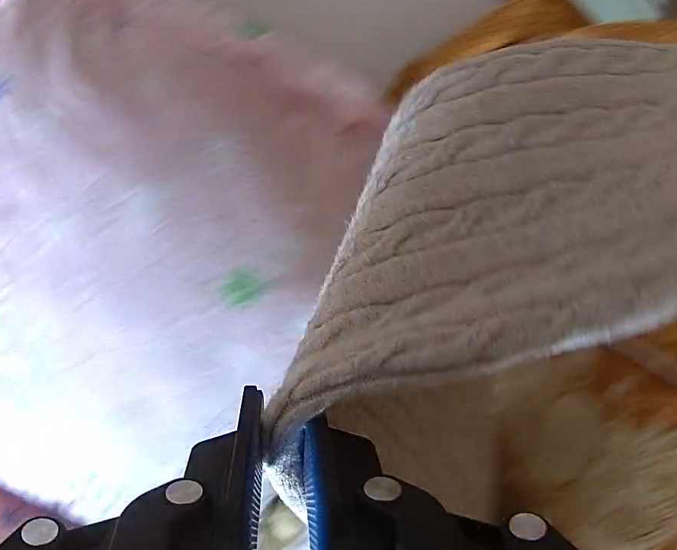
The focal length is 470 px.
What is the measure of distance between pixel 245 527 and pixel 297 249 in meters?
0.201

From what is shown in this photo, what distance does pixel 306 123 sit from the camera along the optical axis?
0.879 feet

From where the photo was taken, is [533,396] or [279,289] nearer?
[533,396]

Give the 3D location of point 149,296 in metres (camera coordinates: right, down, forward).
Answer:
(-0.101, 0.011, 0.236)

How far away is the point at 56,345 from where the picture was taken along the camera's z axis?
0.234 m

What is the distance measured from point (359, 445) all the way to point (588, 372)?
0.486 ft

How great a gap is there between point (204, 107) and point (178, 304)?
0.109m

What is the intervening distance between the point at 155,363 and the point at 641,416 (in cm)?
24.8

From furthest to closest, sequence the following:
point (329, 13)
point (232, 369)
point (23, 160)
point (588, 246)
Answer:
point (329, 13)
point (232, 369)
point (23, 160)
point (588, 246)

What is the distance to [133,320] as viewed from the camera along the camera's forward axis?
0.238 metres

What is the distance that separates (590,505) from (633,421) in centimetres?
3.9

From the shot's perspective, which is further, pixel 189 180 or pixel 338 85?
pixel 338 85

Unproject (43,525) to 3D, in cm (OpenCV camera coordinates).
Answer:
(-4.7, 4.2, 5.8)

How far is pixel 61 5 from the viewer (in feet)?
0.723

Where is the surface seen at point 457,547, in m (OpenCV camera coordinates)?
(0.019, 0.041, 0.062)

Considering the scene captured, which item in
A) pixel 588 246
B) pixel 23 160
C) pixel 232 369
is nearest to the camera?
pixel 588 246

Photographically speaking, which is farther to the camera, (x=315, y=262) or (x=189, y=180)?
(x=315, y=262)

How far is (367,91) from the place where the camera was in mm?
295

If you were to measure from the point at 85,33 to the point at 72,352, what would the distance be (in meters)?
0.192

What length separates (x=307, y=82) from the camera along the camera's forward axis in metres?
0.273

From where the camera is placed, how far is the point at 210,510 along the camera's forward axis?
0.236 feet

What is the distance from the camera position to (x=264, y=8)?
331 millimetres

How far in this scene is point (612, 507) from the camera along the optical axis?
5.99 inches
